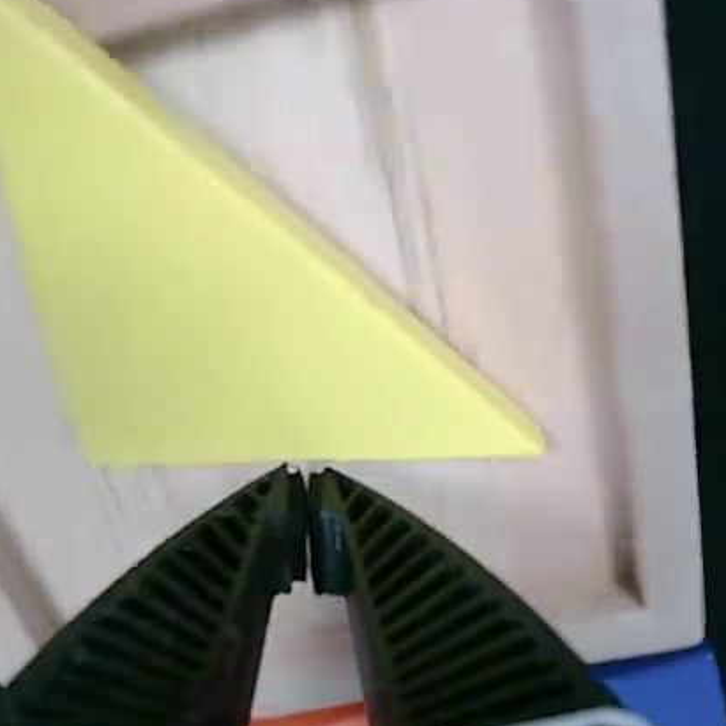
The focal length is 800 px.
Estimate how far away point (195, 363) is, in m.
0.118
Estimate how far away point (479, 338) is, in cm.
12.2
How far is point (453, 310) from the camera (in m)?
0.120
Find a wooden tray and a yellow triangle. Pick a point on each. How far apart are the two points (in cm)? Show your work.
Wooden tray: at (467, 124), depth ≈ 10.7 cm
Yellow triangle: at (216, 334), depth ≈ 11.6 cm
Offset in the image plane ≈ 4.5 cm
Depth offset = 11.6 − 10.7 = 0.9 cm
Distance = √(offset in the image plane² + depth offset²) = √(4.5² + 0.9²) = 4.6 cm
